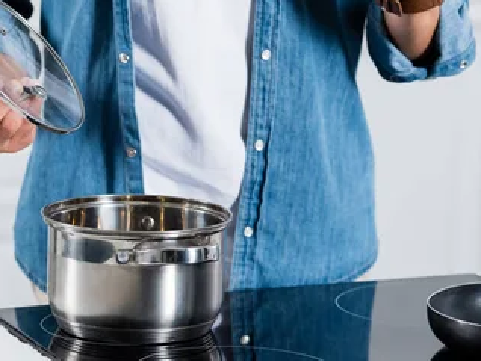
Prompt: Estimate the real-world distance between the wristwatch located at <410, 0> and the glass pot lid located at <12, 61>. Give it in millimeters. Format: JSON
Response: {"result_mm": 443}

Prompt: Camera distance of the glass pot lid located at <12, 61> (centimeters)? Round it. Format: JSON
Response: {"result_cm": 226}

